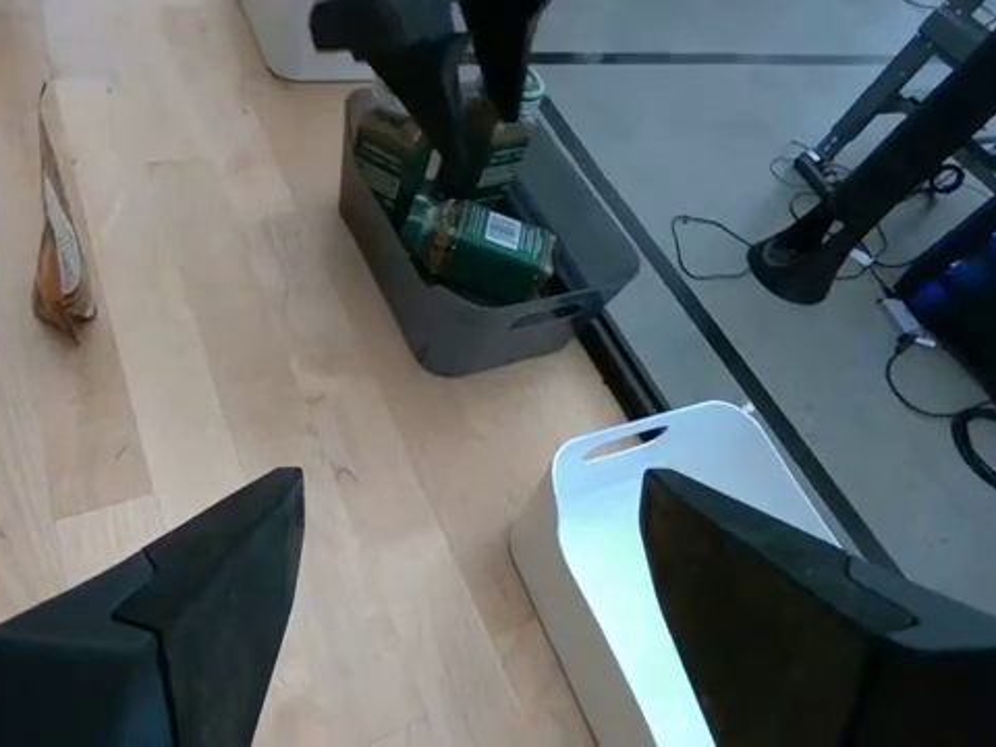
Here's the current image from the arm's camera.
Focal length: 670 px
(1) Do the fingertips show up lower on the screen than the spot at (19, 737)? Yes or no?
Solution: no
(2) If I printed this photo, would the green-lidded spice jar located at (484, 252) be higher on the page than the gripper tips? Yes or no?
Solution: yes
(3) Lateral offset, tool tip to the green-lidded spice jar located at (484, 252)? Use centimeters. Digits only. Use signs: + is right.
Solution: +3.9
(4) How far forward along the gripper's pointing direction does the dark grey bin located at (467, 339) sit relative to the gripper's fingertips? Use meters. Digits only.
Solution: 0.289
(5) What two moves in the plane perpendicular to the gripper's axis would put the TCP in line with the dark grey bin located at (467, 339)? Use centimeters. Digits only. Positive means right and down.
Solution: +2.5, +6.4
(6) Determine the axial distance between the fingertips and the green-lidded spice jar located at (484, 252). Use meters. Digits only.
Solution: 0.349
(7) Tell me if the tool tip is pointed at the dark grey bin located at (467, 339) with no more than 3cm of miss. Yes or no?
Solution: no
